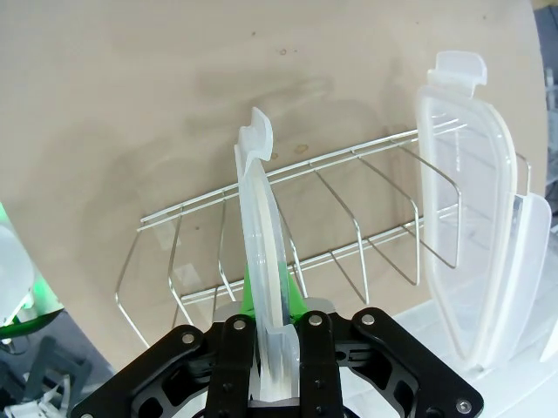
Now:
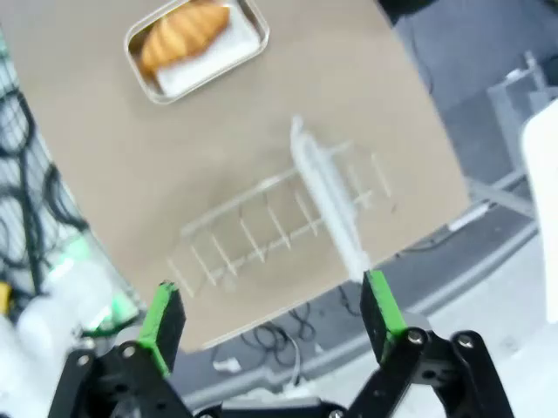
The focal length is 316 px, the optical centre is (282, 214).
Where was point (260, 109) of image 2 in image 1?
[344, 12]
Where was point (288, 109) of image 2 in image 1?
[390, 29]
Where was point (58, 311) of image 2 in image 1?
out of view
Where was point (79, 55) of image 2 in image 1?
out of view
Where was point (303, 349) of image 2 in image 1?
hidden
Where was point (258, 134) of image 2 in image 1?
[331, 53]
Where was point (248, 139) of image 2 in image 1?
[310, 57]
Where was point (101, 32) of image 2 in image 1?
out of view
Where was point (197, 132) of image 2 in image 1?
[216, 21]
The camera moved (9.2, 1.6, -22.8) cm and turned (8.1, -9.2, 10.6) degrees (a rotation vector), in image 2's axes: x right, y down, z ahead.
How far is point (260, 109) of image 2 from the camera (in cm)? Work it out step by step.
Match in image 1: (344, 12)
Lens distortion: too large to triangulate
Estimated depth ≈ 45.7 cm
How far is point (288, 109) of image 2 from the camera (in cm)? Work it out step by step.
Match in image 1: (390, 29)
Lens distortion: too large to triangulate
Estimated depth ≈ 45.8 cm
